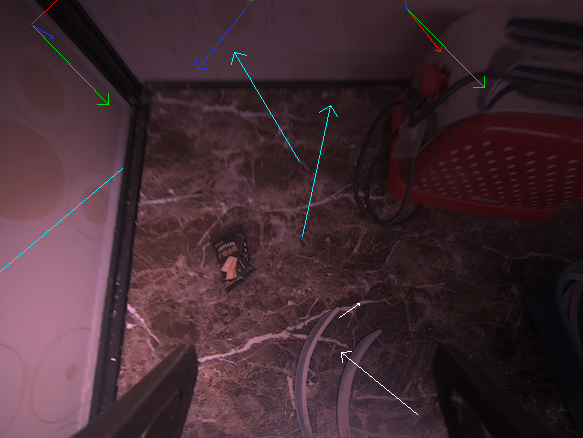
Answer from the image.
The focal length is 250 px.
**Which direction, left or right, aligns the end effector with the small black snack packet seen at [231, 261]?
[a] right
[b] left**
b

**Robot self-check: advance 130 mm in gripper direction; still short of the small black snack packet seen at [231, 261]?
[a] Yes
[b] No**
a

